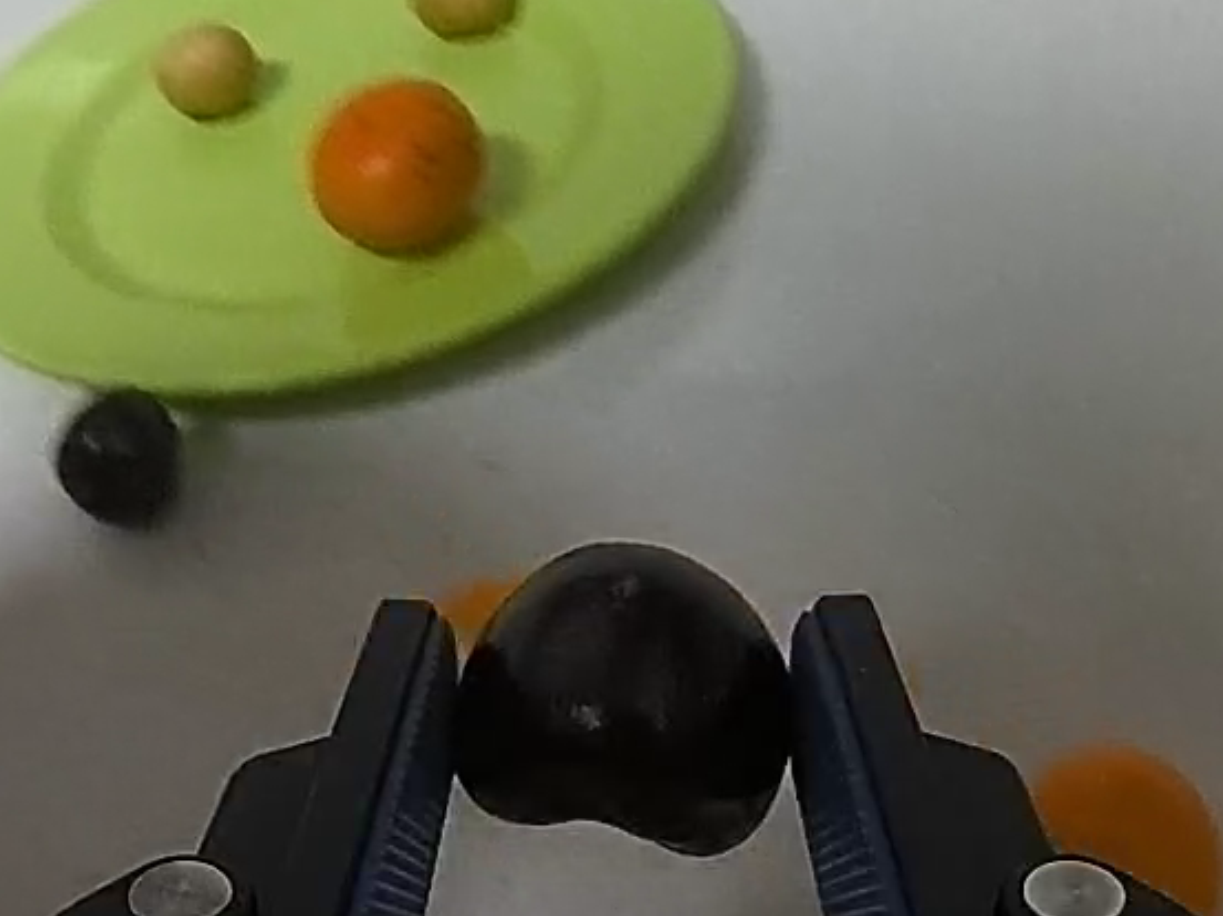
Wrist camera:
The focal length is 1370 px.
(1) Does the orange at column 399, row 160 have a width above 2.3 centimeters? Write 1 for yes and 0 for no.
Solution: 1
(2) which way must the green plate at column 116, row 240 travel sideways to end up centred in the photo?
Solution: right
(3) Pretend the robot grabs the orange at column 399, row 160 and brings it to the green plate at column 116, row 240. Does the gripper carry it left or right in the frame?
Solution: left
